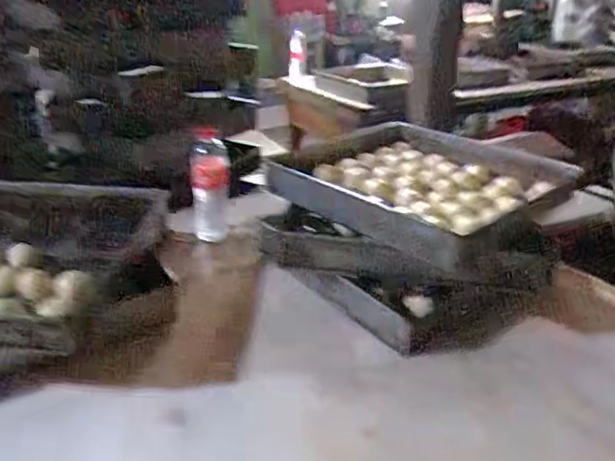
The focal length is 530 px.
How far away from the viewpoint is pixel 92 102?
1.220 meters

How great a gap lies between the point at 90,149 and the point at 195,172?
382 mm

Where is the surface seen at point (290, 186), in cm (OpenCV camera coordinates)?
(-3.0, -7.8, 93.0)

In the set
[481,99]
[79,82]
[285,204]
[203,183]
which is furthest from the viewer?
[481,99]

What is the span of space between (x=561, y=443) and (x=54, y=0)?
1.118 metres

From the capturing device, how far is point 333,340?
0.908 m

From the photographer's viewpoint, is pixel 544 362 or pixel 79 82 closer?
pixel 544 362

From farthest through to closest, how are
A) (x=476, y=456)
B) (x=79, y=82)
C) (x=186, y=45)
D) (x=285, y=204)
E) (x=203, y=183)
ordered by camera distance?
(x=186, y=45)
(x=79, y=82)
(x=203, y=183)
(x=285, y=204)
(x=476, y=456)

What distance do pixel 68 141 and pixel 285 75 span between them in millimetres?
1378

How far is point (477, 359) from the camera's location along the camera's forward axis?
0.750 m

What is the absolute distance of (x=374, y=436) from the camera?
643 mm

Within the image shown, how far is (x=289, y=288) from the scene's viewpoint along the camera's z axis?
3.069ft

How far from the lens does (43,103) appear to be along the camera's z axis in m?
1.287

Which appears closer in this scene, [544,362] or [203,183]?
[544,362]

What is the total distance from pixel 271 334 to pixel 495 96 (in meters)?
1.910

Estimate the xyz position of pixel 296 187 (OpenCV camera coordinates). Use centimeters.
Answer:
(-1.9, -7.6, 91.9)

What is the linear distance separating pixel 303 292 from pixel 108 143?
0.661 metres

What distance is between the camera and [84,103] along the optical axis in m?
1.231

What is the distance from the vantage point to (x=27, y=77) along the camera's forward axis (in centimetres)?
127.8

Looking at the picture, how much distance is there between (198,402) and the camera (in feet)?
2.198

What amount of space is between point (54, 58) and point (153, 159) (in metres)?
0.323

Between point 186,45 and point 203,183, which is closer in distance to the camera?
point 203,183

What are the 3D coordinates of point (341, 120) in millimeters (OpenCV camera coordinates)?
(164, -528, 2533)
